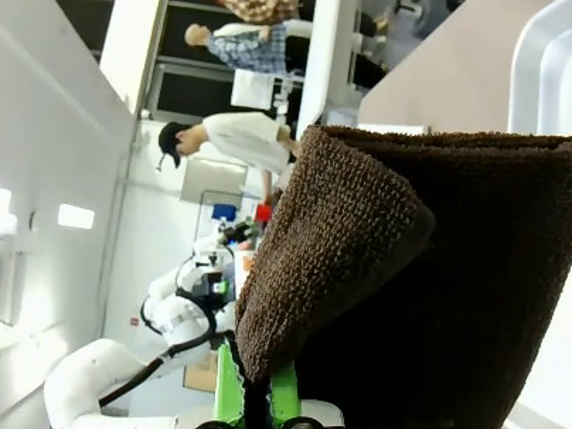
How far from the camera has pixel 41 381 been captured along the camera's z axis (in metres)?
3.888

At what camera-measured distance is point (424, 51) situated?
0.799 metres

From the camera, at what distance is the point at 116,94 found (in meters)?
5.154

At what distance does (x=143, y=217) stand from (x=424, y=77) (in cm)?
550.5

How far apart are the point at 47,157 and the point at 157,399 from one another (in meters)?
3.159

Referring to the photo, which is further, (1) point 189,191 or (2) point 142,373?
(1) point 189,191

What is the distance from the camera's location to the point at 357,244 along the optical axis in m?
0.116

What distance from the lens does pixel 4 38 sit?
2661 mm

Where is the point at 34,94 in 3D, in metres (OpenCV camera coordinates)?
(-1.734, -0.850, 3.228)

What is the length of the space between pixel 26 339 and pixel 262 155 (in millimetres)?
2471

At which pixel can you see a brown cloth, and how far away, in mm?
[422,282], 132 mm

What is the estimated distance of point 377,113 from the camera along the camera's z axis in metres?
1.047

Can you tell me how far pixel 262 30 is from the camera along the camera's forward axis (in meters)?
3.771

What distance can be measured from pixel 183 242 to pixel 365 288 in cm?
602.6

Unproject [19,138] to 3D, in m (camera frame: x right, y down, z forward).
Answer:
(-1.779, -0.522, 3.113)

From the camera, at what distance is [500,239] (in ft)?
0.421

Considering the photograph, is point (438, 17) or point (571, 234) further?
point (438, 17)

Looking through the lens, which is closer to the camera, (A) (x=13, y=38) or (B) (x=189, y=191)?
(A) (x=13, y=38)
